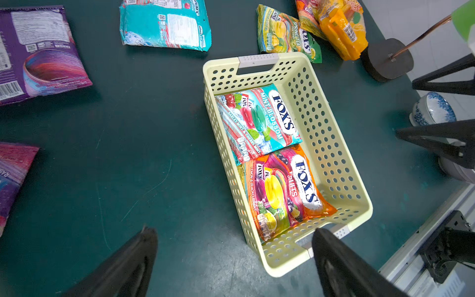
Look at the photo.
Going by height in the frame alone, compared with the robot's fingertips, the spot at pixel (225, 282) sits lower.
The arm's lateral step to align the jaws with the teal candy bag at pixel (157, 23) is 14.8 cm left.
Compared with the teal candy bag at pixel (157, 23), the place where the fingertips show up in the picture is lower.
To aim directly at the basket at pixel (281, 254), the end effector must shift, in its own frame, down.
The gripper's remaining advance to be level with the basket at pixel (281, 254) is 7.6 cm.
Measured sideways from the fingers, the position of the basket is 6.3 cm right.
